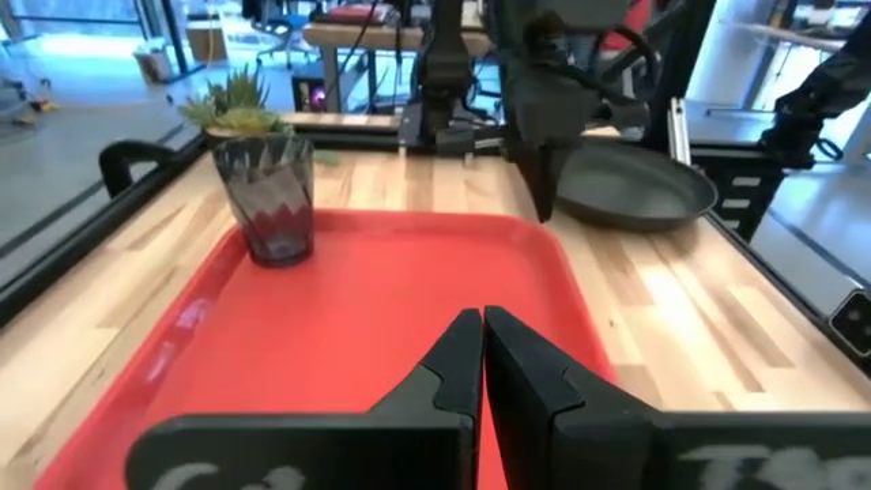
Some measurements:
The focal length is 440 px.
Tapping the cup on its right side as the camera sees it: will that move the cup away from the tray lip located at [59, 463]?
A) no
B) yes
Answer: A
After exchanging the positions of the tray lip and the cup, would the camera see the cup as the nearer of the two?
A) yes
B) no
Answer: A
Which direction, left or right, in the image should the tray lip be carried to place it onto the cup?
A) right
B) left
Answer: A
In image coordinates where y increases downward, which object has the smaller y value: the cup or the tray lip?
A) the tray lip
B) the cup
Answer: B
Is it correct to say that the cup sits farther from the camera than the tray lip?
A) yes
B) no
Answer: A
